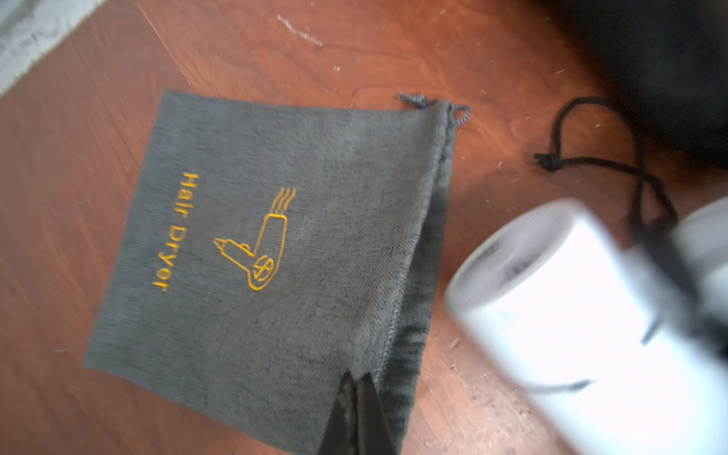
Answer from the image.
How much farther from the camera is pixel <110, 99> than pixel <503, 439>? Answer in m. Just about 0.091 m.
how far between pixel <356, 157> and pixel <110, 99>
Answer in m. approx 0.252 m
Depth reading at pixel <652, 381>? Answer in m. About 0.101 m.
